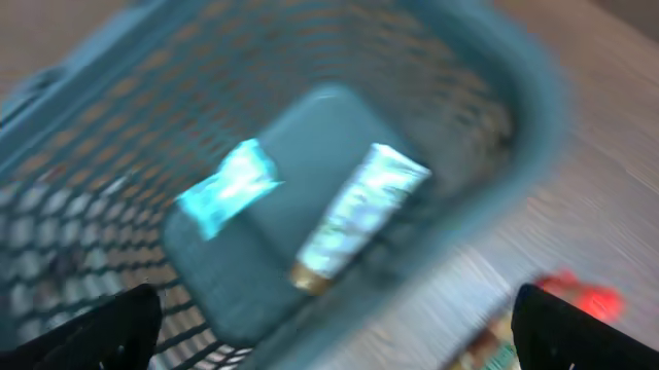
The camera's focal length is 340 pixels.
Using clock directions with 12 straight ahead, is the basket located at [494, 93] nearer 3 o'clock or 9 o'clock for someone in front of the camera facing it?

9 o'clock

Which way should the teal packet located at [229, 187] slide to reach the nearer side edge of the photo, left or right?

left

